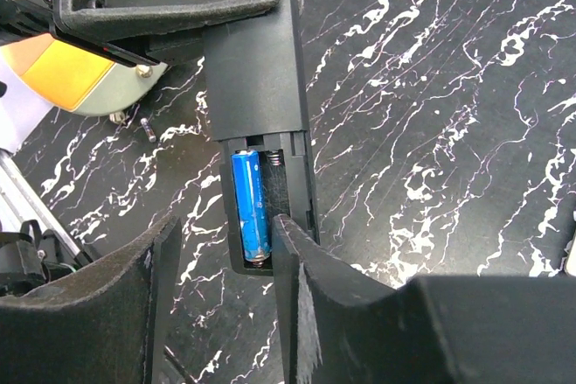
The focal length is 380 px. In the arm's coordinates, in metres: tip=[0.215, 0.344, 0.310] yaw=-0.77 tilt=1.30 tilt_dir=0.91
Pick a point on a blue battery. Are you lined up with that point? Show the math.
Blue battery: at (245, 160)
Going straight down, the gripper lands at: (224, 222)
Gap right in the picture: about 0.015 m
Gap up in the picture: about 0.017 m
Picture right, in the arm's axes = (cos(yaw), sin(yaw)) = (cos(-0.77), sin(-0.77)) = (0.718, -0.696)
Picture up, in the arm's axes = (-sin(yaw), cos(yaw)) = (0.696, 0.718)
Move = gap right * picture right + gap up * picture up = 0.015 * (0.718, -0.696) + 0.017 * (0.696, 0.718) = (0.023, 0.002) m
Target = tip + move = (0.215, 0.344) + (0.023, 0.002) = (0.238, 0.346) m
Distance to move = sqrt(0.023^2 + 0.002^2) = 0.023 m
Lined up (within 0.02 m)? 0.023 >= 0.02, so no
